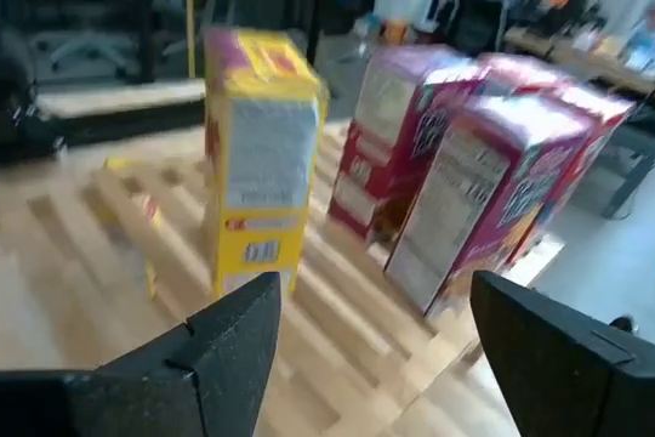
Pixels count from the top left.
Operator: Which side of the fingers is the yellow box seen at (267, 96) on, and how far over?
Robot: 4.0 cm left, roughly.
Operator: How would the gripper need to translate, in its own coordinates, for its tips to touch the pink-magenta cardboard Raisin Bran box seen at (514, 137)?
Robot: Estimate: 6.4 cm right, 3.0 cm up and 7.6 cm forward.
Operator: What's the range from the camera to the yellow box seen at (267, 96)?
Robot: Close to 15.0 cm.
